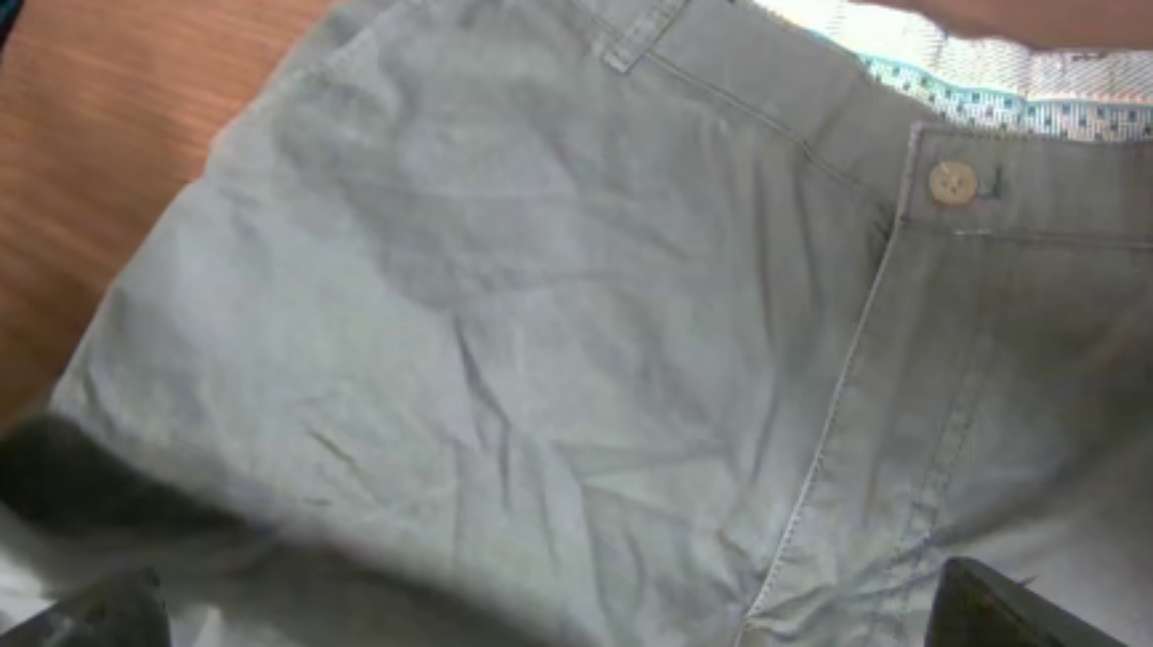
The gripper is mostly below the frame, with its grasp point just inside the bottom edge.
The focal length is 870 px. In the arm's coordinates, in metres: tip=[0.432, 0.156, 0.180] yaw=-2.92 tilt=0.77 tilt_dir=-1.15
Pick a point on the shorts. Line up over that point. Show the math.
Shorts: pixel (576, 323)
Spot straight below the gripper: (654, 616)
Error right in the image ≈ -0.024 m
Error up in the image ≈ 0.096 m
Image right, in the arm's axes = (cos(yaw), sin(yaw)) = (cos(-2.92), sin(-2.92)) = (-0.976, -0.220)
Image up, in the arm's axes = (-sin(yaw), cos(yaw)) = (0.220, -0.976)
Move = error right · image right + error up · image up = -0.024 · (-0.976, -0.220) + 0.096 · (0.220, -0.976) = (0.045, -0.088) m
Goal = tip + move = (0.432, 0.156) + (0.045, -0.088) = (0.477, 0.068) m
Length of the move = √(0.045² + (-0.088)²) = 0.099 m
Lined up already (within 0.02 m)? 0.099 ≥ 0.02, so no
